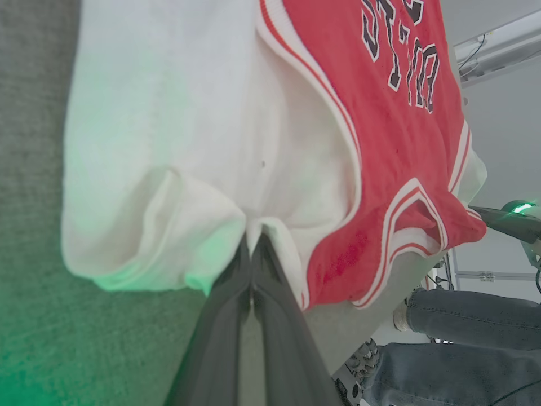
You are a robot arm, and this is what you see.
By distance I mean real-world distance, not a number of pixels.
From point (27, 120) to point (51, 21) it is 25 mm.
Seen from the camera, point (8, 239) lies at a depth of 58 mm.
From where the picture was taken, point (27, 120) is about 59 mm away.
The scene depth at point (44, 17) is 59 mm.
The real-world distance between point (7, 19) and point (44, 17) is approximately 8 mm.
